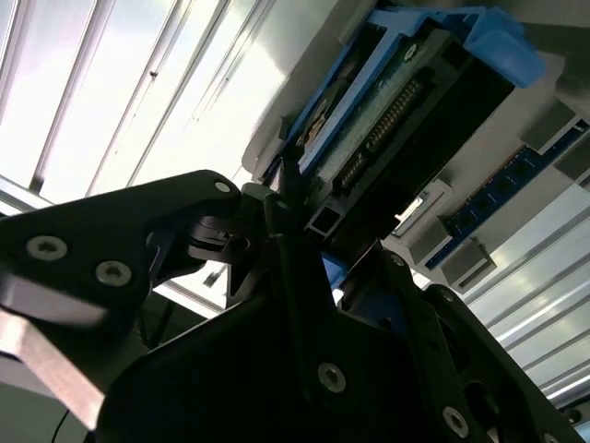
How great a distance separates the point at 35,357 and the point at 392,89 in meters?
0.10

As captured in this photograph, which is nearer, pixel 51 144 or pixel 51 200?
pixel 51 144

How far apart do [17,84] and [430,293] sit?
292 millimetres

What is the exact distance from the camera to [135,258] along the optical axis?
0.238 feet

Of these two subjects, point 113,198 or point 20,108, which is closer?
point 113,198

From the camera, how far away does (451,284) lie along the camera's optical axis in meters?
0.28

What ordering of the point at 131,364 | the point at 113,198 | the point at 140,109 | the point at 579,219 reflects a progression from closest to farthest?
1. the point at 131,364
2. the point at 113,198
3. the point at 140,109
4. the point at 579,219

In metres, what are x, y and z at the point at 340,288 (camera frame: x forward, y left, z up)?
(0.130, -0.017, -0.024)

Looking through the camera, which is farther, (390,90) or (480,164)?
(480,164)

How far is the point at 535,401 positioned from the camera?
0.09 m

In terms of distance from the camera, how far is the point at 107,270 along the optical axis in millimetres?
68

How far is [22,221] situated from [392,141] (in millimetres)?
87

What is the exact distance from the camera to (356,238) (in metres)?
0.11

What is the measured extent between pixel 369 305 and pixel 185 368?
0.209ft

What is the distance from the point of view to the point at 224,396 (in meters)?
0.06

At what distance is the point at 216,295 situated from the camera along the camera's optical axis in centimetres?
34.1

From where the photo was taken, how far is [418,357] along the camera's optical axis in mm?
78

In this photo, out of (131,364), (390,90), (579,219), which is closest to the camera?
(131,364)

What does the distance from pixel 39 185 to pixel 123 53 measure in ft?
0.44

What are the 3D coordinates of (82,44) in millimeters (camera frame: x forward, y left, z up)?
(234, 136, 113)

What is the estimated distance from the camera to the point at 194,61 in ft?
0.78

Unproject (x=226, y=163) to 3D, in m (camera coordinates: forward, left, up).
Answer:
(0.272, 0.050, 0.042)

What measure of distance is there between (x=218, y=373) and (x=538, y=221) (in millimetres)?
305
